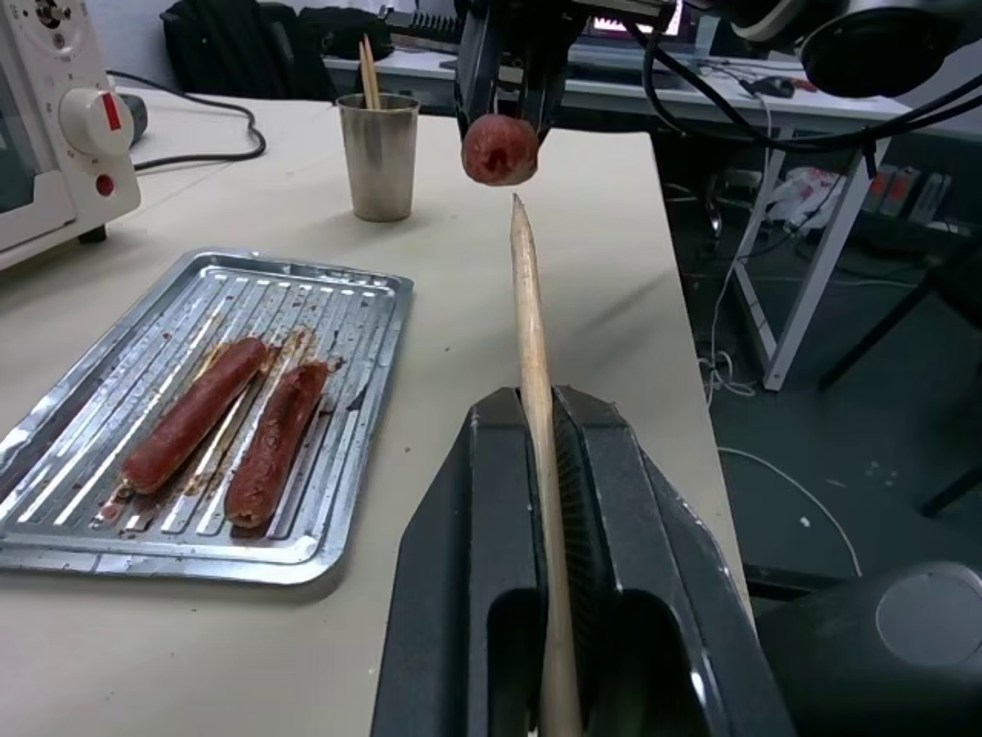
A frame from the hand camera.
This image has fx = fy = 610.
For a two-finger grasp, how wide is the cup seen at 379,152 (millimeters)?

52 mm

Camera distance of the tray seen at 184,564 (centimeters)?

19.4 cm

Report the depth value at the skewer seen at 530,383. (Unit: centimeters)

10.0 cm

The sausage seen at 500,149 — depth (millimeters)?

224 mm

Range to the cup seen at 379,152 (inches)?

17.5 in

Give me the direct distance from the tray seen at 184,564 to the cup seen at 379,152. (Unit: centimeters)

33.7 cm

